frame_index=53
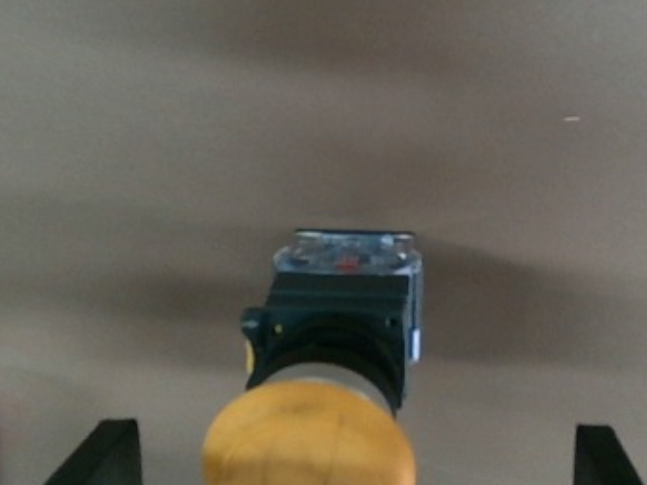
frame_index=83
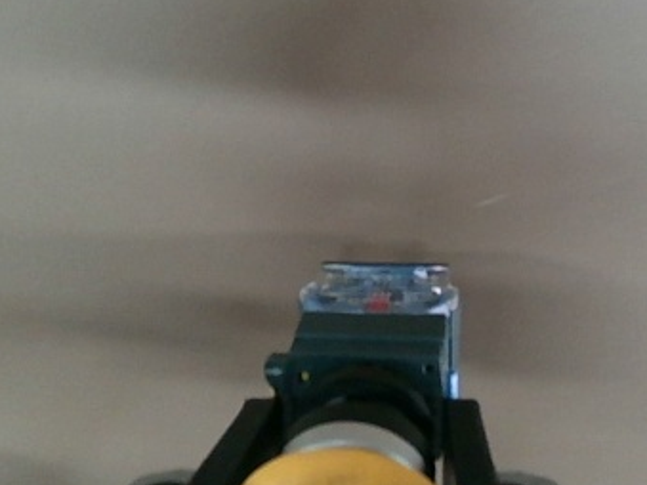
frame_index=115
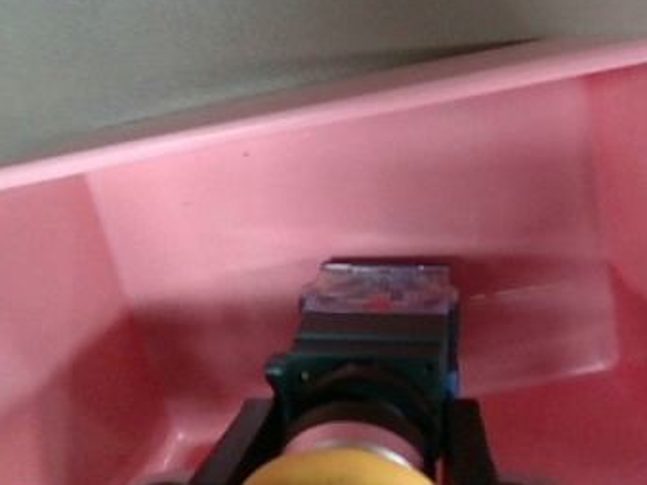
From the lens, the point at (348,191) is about 8 inches away.
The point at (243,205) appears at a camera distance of 8 inches.
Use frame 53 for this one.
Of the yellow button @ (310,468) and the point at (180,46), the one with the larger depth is the point at (180,46).
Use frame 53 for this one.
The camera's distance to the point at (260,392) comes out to 5 inches.
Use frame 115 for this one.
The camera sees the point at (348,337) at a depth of 6 inches.
